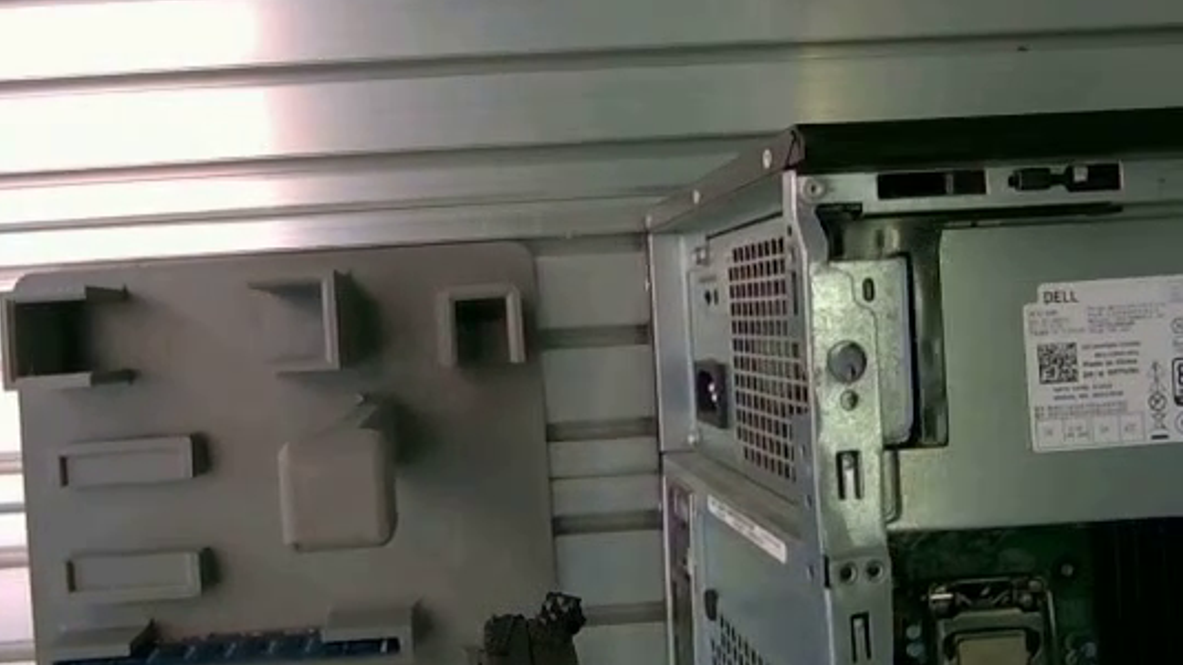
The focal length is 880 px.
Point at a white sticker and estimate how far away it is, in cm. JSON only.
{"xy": [1102, 339], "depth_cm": 21.9}
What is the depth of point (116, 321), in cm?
36.5
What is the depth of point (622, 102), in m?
0.38
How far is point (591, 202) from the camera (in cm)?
37.6
